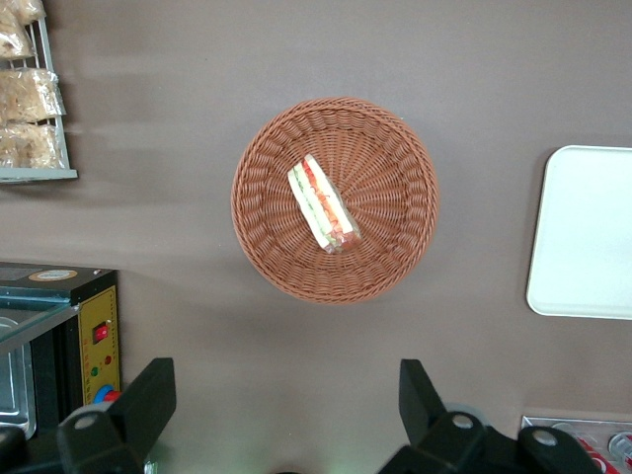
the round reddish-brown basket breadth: 291 mm
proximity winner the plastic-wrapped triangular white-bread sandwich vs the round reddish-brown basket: the plastic-wrapped triangular white-bread sandwich
